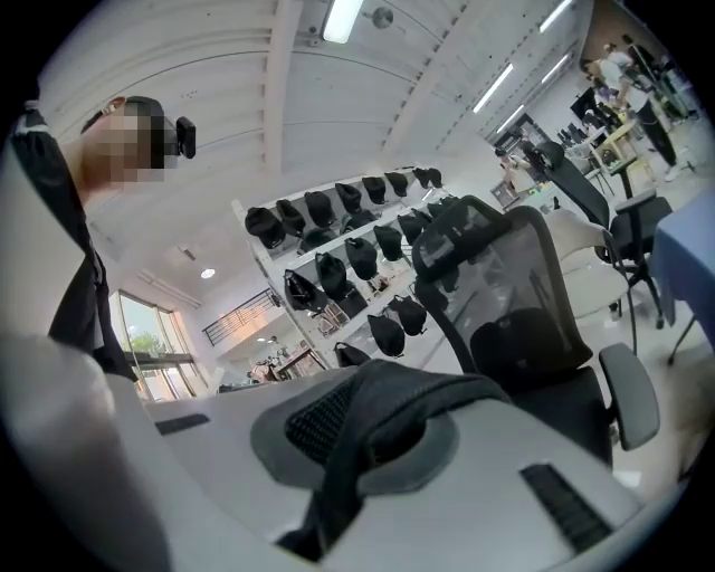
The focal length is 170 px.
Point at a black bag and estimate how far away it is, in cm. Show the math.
Location: (302, 293)
Edge pixels: (285, 282), (322, 311)
Size in the image = sqrt((322 - 285)^2 + (311 - 282)^2) = 47 px
True size ≈ 21.3 cm
Depth = focal length * true size / size in the image = 170 * 21.3 / 47 = 77.0 cm
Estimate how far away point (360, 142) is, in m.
2.107
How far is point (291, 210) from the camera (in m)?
0.840
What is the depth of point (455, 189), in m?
4.277
